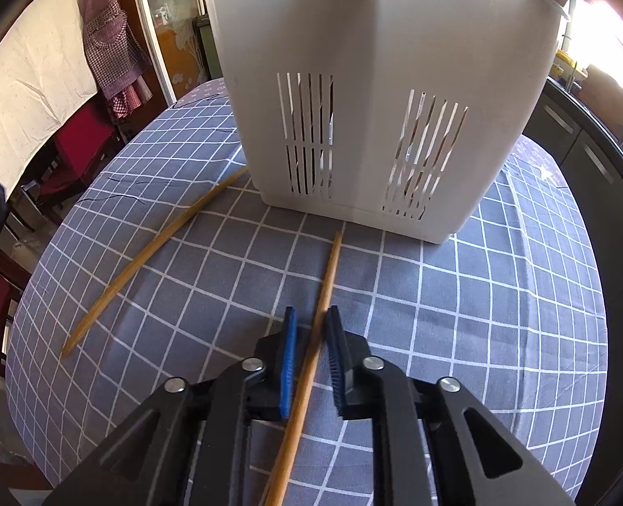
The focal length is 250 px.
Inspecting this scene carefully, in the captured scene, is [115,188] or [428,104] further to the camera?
[115,188]

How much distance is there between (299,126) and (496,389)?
0.585ft

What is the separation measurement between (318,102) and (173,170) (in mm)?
173

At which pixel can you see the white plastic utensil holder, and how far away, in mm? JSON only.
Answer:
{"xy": [383, 90], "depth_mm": 77}

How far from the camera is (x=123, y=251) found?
0.157 m

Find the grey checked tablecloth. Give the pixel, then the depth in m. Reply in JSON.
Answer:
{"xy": [493, 314], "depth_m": 0.124}

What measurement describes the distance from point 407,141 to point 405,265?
7.6 centimetres

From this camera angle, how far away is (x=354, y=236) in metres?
0.155

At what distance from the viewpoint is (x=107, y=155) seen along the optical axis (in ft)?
3.031

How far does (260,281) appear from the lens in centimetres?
14.2

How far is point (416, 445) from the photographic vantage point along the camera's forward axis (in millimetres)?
43

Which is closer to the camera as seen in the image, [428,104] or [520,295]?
[428,104]

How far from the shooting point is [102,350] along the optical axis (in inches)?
4.58

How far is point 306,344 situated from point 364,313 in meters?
0.035

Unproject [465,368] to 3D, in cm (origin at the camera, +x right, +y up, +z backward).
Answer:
(8.6, -6.3, -11.0)

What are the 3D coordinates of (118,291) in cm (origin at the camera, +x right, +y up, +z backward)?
(-13.8, -2.7, -13.9)

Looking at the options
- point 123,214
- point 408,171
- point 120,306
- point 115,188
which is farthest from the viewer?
point 115,188

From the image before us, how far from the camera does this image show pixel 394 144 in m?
0.098

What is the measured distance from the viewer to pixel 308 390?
109mm
